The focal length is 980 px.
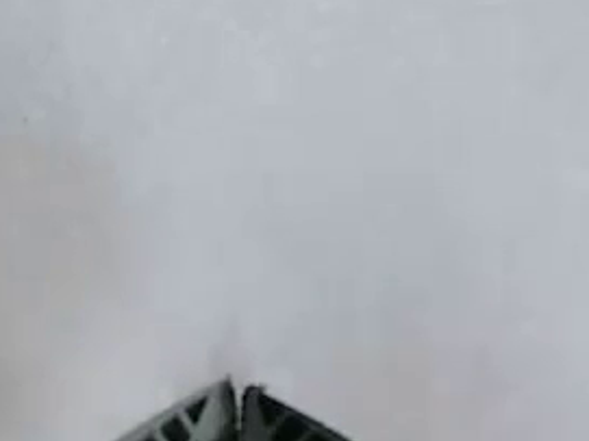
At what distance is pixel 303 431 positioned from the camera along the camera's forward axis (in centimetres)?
11.5

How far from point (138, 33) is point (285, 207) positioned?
0.132 ft

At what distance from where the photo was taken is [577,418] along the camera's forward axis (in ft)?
0.61

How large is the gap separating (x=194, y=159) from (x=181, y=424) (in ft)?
0.22

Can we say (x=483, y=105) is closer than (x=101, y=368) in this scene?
No

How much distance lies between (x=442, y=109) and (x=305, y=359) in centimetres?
5.5

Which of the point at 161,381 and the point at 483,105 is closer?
the point at 161,381

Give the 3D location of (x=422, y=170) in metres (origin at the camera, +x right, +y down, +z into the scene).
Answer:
(0.024, -0.009, 0.185)

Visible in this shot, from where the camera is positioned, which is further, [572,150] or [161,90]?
[572,150]

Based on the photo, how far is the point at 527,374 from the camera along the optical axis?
183mm

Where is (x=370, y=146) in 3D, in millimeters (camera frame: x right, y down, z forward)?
(14, -14, 183)

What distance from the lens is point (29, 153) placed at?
0.541 ft

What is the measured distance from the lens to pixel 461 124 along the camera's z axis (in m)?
0.19

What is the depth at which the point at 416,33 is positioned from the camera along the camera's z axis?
18.9cm

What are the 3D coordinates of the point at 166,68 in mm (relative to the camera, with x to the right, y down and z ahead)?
(-23, -27, 174)

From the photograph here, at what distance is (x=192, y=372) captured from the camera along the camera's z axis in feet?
0.54

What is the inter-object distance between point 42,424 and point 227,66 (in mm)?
70

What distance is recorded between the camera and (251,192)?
0.17 meters

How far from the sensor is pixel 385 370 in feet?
0.58

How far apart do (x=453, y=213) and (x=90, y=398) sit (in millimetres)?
74

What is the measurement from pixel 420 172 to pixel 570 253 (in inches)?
1.34
